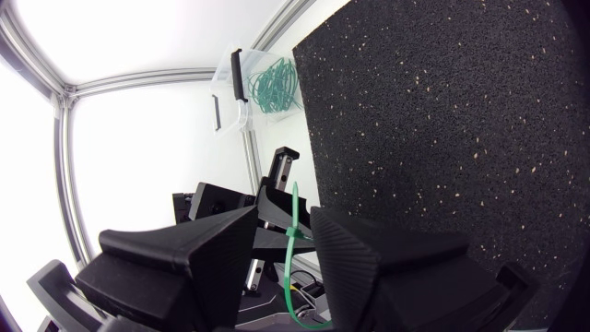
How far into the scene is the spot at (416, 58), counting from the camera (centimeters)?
23.1
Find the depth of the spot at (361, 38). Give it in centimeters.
30.3
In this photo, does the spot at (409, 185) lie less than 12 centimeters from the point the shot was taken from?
No
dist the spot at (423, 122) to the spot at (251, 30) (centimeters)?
54.4
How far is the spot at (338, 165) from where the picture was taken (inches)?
16.1
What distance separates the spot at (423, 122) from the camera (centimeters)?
24.4
